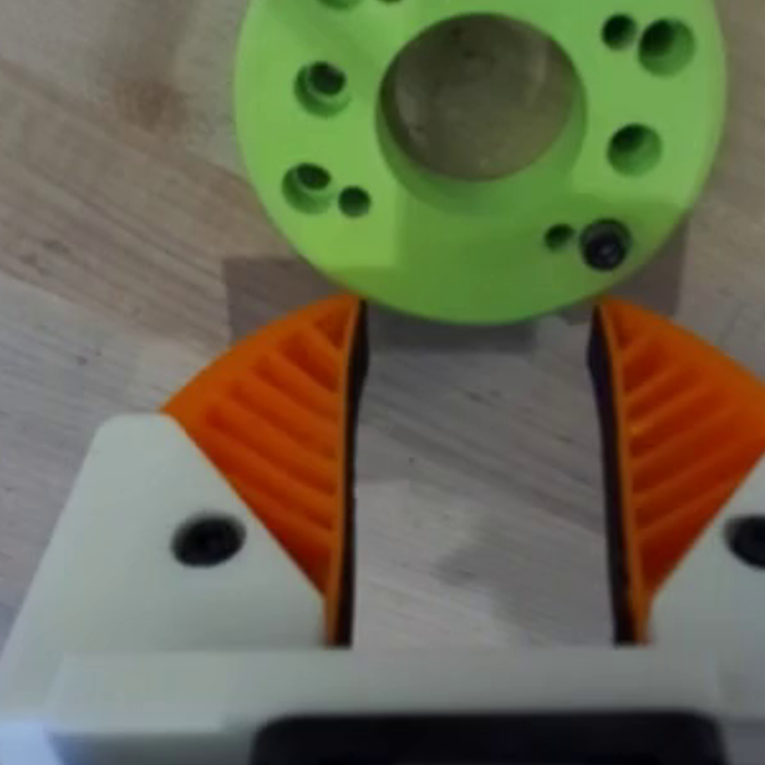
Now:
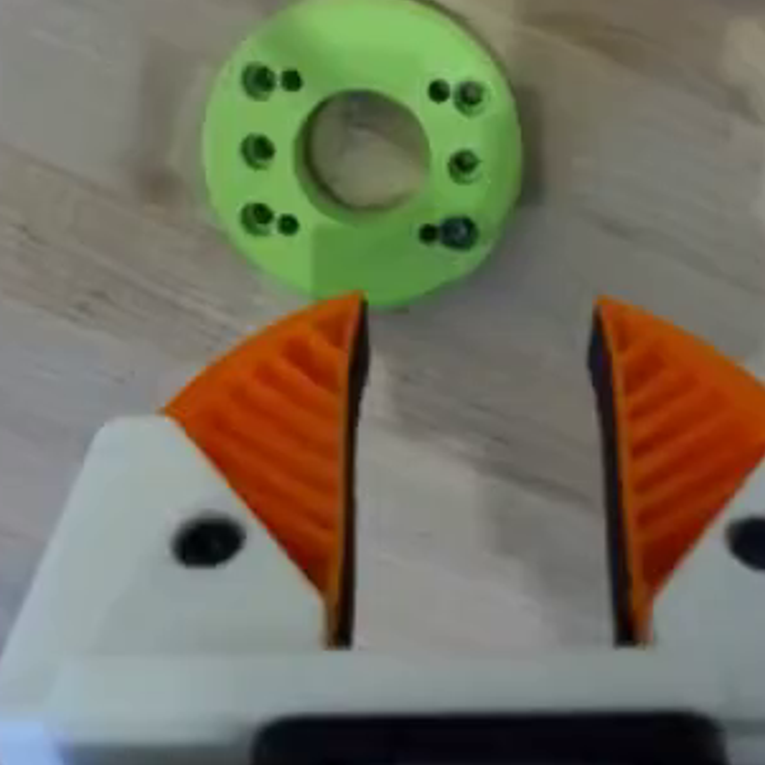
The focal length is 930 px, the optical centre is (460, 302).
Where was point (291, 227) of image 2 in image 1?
[357, 204]
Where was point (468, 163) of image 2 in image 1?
[639, 145]
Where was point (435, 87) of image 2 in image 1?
[614, 24]
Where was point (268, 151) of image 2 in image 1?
[335, 85]
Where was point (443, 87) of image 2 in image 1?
[626, 26]
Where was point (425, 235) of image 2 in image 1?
[554, 238]
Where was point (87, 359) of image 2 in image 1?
[35, 328]
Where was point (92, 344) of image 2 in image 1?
[43, 309]
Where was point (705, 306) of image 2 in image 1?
out of view
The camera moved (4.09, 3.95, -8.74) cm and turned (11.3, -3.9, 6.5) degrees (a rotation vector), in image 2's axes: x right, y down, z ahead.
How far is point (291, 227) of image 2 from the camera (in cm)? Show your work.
In image 1: (357, 204)
Lens distortion: small
Without the rotation = (357, 204) rotated by (-11.3, 3.9, -6.5) degrees = (421, 396)
Shift in y = 396 - 227 = 169 px
Pixels from centre = 396 - 302 = 94 px
Depth = (focal length * move down - pixels from centre * move ahead) / shift = (930 * 3.95 - 94 * (-8.74)) / 169 = (3673.5 - (-821.56)) / 169 = 4495.06 / 169 = 26.6 cm
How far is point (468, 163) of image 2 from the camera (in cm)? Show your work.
In image 1: (639, 145)
Lens distortion: small
Without the rotation = (639, 145) rotated by (-11.3, 3.9, -6.5) degrees = (694, 306)
Shift in x = 694 - 468 = 226 px
Pixels from centre = 694 - 460 = 234 px
Depth = (focal length * move right - pixels from centre * move ahead) / shift = (930 * 4.09 - 234 * (-8.74)) / 226 = (3803.7 - (-2045.16)) / 226 = 5848.86 / 226 = 25.9 cm
